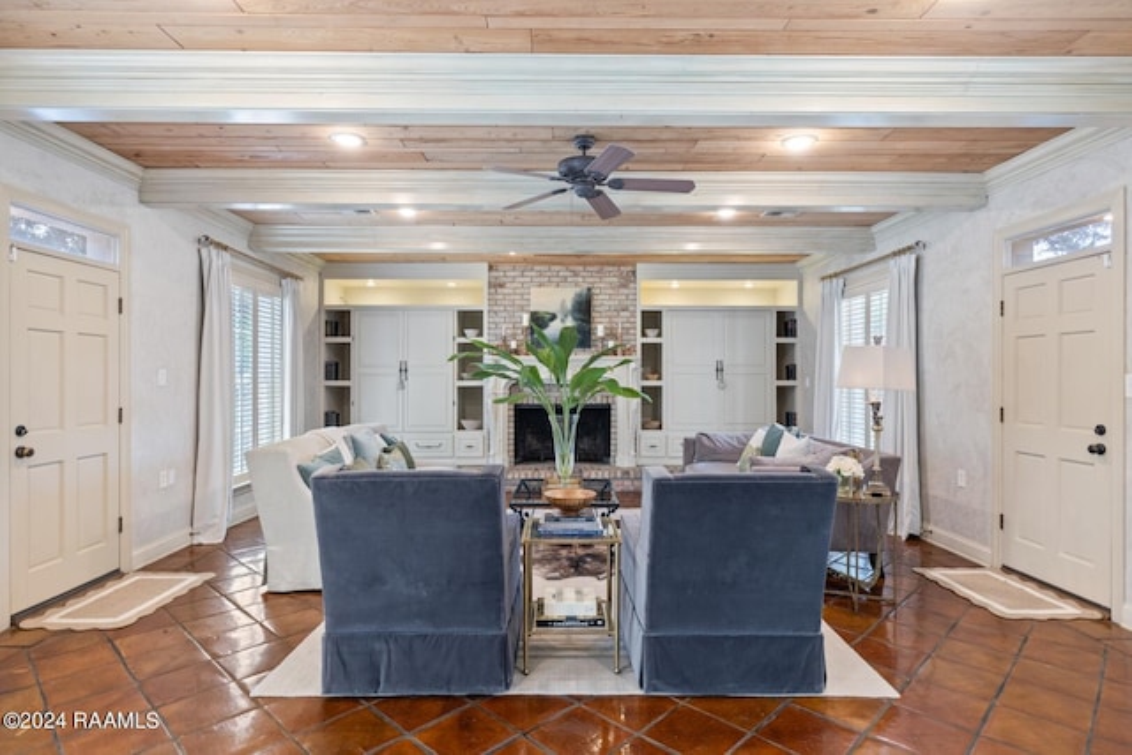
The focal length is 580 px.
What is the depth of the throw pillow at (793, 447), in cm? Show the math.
Opposite edges: (775, 458), (811, 440)
True span ≈ 32.1 cm
Span in the image = √((811 − 775)² + (458 − 440)²) = 40 px
Distance from the camera = focal length × true span ÷ span in the image = 580 × 32.1 ÷ 40 = 465.4 cm
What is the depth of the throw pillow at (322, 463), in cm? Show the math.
Opposite edges: (300, 477), (342, 453)
True span ≈ 31.7 cm
Span in the image = √((342 − 300)² + (477 − 453)²) = 48 px
Distance from the camera = focal length × true span ÷ span in the image = 580 × 31.7 ÷ 48 = 383.0 cm
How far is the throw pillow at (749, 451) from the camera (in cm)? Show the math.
Opposite edges: (766, 425), (740, 471)
True span ≈ 44.0 cm
Span in the image = √((766 − 740)² + (471 − 425)²) = 53 px
Distance from the camera = focal length × true span ÷ span in the image = 580 × 44.0 ÷ 53 = 481.5 cm
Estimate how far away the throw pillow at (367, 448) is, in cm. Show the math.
Opposite edges: (367, 428), (367, 468)
True span ≈ 29.9 cm
Span in the image = 468 − 428 = 40 px
Distance from the camera = focal length × true span ÷ span in the image = 580 × 29.9 ÷ 40 = 433.6 cm
